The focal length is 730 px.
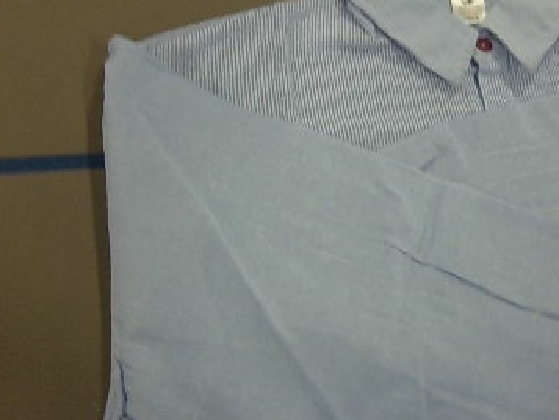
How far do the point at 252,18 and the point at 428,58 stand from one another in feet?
0.407

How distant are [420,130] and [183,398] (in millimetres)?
222

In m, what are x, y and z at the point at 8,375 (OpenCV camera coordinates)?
(-0.141, 0.087, 0.405)

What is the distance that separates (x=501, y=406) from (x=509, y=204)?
0.415ft

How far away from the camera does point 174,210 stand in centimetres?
43.8

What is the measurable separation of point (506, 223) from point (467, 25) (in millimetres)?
153

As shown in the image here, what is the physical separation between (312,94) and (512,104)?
140mm

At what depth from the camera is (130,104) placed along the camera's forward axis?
0.456m

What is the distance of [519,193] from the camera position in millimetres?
464

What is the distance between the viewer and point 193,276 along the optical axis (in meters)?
0.427

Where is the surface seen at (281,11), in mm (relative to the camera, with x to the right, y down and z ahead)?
(1, -136, 496)

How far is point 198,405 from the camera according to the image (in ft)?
1.336

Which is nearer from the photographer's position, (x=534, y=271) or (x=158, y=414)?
(x=158, y=414)

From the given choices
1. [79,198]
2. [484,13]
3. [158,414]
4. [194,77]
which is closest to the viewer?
[158,414]

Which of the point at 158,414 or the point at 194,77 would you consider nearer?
the point at 158,414

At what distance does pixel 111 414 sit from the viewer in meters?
0.394

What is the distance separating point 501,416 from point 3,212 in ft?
1.014

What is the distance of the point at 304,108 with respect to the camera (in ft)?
1.555

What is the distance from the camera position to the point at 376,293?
432 mm

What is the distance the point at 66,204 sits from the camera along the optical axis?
439 mm

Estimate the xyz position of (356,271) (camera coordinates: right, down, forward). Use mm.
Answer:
(46, 37, 435)

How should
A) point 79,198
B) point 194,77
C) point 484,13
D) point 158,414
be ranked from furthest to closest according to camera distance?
point 484,13 > point 194,77 > point 79,198 > point 158,414
